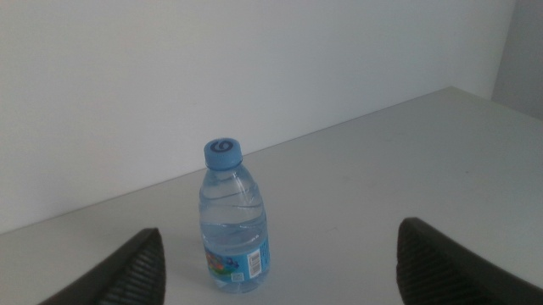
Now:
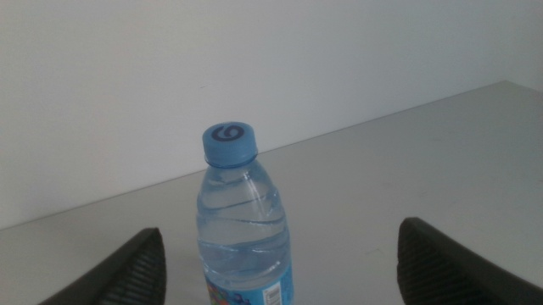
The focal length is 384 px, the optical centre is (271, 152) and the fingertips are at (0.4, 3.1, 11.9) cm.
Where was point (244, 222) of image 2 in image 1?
[234, 207]
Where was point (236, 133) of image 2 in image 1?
[227, 146]
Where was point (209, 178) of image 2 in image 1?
[209, 177]
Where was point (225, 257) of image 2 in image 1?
[219, 231]
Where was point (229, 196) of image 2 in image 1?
[222, 189]
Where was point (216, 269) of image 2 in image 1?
[213, 241]
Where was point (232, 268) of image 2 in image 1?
[224, 240]
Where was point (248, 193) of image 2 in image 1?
[236, 187]
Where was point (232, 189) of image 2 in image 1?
[224, 184]
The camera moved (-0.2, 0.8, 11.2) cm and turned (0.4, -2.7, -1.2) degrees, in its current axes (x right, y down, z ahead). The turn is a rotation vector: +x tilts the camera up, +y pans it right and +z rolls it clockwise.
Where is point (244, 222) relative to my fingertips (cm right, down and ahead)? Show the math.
In image 1: (234, 207)
Lens distortion: small
With the camera's turn undone = (234, 207) rotated by (-0.4, 2.7, 1.2) degrees = (251, 209)
Shift in y = 209 − 222 = -13 px
Pixels from centre = 209 − 152 = 57 px
Depth = (focal length × move down − pixels from centre × move ahead) ÷ shift = (384 × 0.8 − 57 × 11.2) ÷ (-13) = (307.2 − 638.4) ÷ (-13) = -331.2 ÷ (-13) = 25.5 cm
Right of the camera = (x − centre x) × depth ÷ focal length = (244 − 271) × 25.5 ÷ 384 = -1.8 cm
Down from the camera = (y − centre y) × depth ÷ focal length = (222 − 152) × 25.5 ÷ 384 = 4.6 cm
From the fingertips = (right, down, depth) − fingertips = (-1.8, 4.6, 25.5) − (0.4, 3.1, 11.9) = (-2.2, 1.5, 13.6) cm
Between the fingers? no
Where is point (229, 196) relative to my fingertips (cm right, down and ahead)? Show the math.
In image 1: (222, 189)
Lens distortion: small, but the point shifts too little to triangulate reliably
Estimated depth ≈ 25.1 cm
Right of the camera = (x − centre x) × depth ÷ focal length = (229 − 271) × 25.1 ÷ 384 = -2.7 cm
Down from the camera = (y − centre y) × depth ÷ focal length = (196 − 152) × 25.1 ÷ 384 = 2.9 cm
From the fingertips = (right, down, depth) − fingertips = (-2.7, 2.9, 25.1) − (0.4, 3.1, 11.9) = (-3.1, -0.2, 13.2) cm
Between the fingers? no
